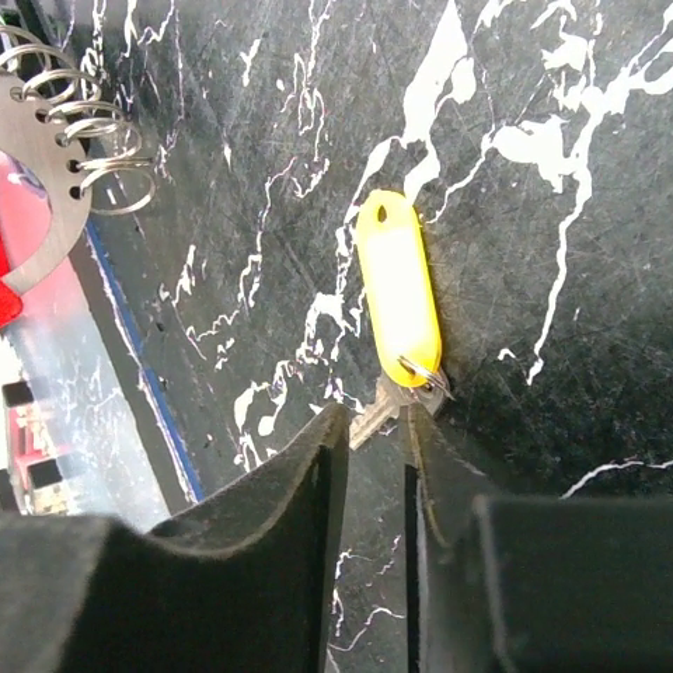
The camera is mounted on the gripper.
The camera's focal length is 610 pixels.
> Measured only along the gripper's pointing direction, how far away from the fingertips is the yellow tag? Round it.
3 cm
